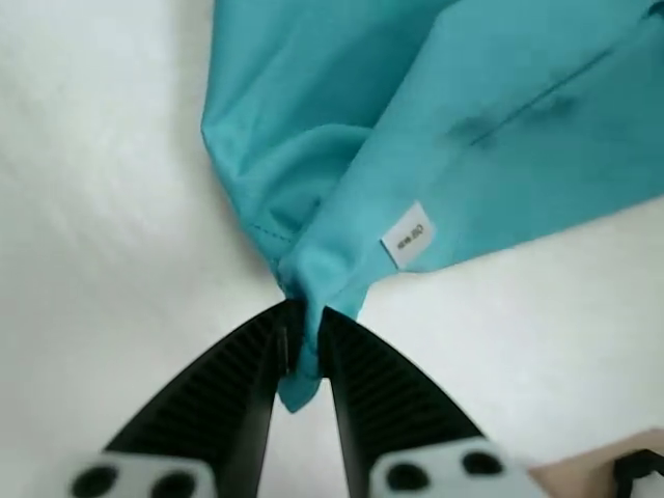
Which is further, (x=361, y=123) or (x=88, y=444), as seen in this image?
(x=88, y=444)

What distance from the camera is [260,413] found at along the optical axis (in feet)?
0.327

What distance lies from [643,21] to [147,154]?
0.148 meters

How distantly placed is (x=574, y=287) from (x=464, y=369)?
0.156 ft

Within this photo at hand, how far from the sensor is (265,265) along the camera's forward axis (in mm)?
160

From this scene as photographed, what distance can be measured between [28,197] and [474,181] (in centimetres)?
14.1

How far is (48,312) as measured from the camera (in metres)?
0.169

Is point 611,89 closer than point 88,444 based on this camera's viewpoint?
Yes

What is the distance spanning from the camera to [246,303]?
0.166 meters

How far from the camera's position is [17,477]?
0.203 metres

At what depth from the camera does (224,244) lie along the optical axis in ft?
0.517

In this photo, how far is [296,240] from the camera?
144 millimetres

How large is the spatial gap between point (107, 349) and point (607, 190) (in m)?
0.178

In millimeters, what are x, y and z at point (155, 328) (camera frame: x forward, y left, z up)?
(170, 60, -31)

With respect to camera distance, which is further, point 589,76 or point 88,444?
point 88,444

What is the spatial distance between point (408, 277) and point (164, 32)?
0.106 m

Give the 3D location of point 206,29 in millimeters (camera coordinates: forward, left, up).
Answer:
(131, 31, 59)

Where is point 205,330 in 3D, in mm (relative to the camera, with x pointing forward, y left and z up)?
(171, 41, -32)

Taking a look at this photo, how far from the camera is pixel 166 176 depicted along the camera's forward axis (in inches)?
5.85

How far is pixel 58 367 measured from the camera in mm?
178

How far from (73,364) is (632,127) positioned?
0.205 metres
